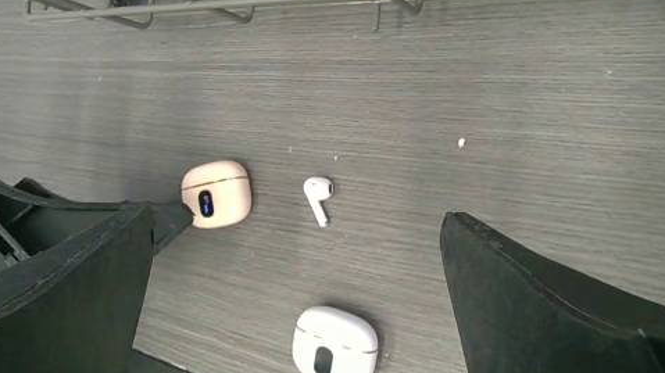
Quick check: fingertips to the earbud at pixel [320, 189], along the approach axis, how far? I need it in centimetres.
12.2 cm.
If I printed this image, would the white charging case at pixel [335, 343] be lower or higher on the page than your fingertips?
Lower.
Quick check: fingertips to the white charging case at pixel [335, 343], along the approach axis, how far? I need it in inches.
1.6 in.
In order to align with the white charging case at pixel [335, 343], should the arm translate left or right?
Right.
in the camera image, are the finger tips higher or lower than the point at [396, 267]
Higher.
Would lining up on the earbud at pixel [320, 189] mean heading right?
Yes.
